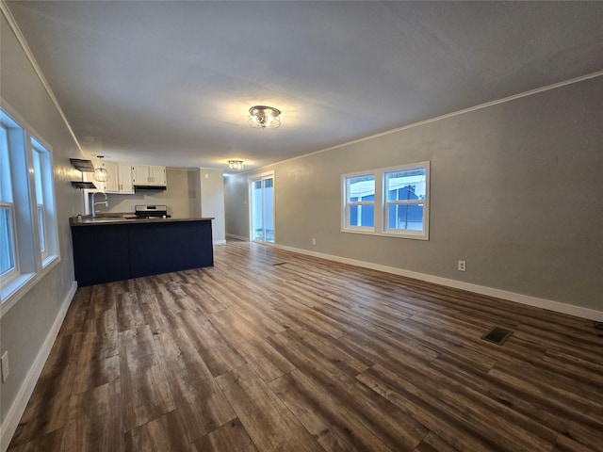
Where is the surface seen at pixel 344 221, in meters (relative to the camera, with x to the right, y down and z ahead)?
(0.85, -0.08, 5.07)

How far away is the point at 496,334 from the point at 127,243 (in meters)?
5.01

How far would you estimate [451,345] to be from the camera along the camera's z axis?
212 centimetres

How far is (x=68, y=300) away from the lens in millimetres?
2990

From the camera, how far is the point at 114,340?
7.34ft

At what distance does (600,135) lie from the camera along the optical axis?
241cm

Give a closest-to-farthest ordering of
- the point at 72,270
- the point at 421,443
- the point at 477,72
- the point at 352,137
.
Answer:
the point at 421,443 < the point at 477,72 < the point at 72,270 < the point at 352,137

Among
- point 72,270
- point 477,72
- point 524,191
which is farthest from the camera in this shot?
point 72,270

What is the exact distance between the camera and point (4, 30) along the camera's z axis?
4.98 feet

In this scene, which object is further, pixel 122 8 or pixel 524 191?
pixel 524 191

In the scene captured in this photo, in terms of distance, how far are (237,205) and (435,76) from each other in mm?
7535

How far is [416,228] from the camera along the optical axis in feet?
13.1

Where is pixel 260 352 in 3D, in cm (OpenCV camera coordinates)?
(-33, 102, 204)

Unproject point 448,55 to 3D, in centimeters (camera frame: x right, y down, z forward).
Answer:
(118, -138, 206)

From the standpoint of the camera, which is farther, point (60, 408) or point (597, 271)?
point (597, 271)

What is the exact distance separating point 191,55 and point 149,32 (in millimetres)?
319

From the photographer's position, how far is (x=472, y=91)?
2740 millimetres

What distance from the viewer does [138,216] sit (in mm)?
6812

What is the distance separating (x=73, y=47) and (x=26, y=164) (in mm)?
940

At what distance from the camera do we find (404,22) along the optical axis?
5.55 ft

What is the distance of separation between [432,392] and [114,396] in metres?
1.97

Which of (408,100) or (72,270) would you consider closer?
(408,100)

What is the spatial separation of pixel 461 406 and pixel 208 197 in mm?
7345
